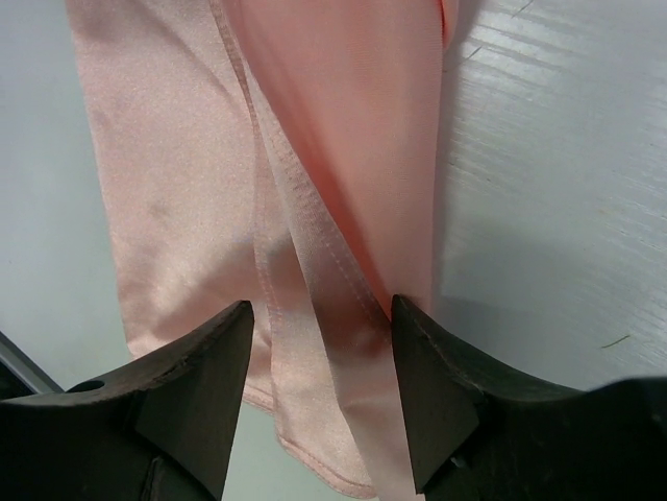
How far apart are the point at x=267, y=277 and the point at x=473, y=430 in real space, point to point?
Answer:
4.9 inches
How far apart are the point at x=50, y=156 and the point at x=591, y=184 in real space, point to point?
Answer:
11.4 inches
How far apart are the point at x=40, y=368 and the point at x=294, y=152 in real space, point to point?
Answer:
15.3 inches
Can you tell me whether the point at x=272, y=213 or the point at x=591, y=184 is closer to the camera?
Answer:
The point at x=591, y=184
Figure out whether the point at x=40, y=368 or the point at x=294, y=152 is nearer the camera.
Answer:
The point at x=294, y=152
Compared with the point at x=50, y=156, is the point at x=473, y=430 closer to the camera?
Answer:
Yes
